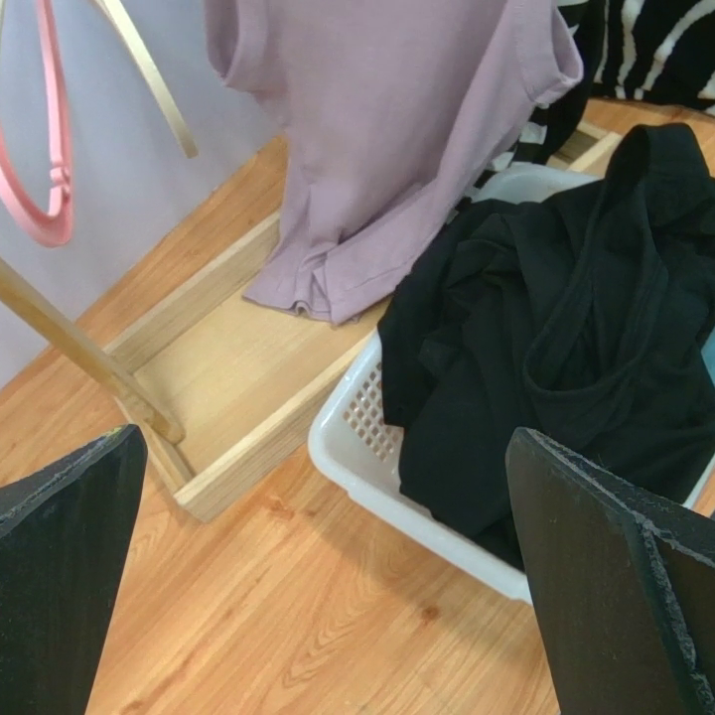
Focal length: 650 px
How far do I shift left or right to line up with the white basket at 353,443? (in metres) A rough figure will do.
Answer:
0.02 metres to the right
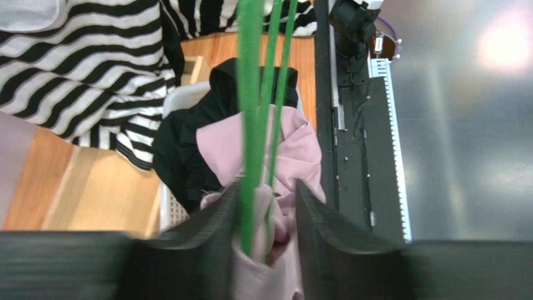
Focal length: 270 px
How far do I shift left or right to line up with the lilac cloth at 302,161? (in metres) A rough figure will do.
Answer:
0.05 metres to the right
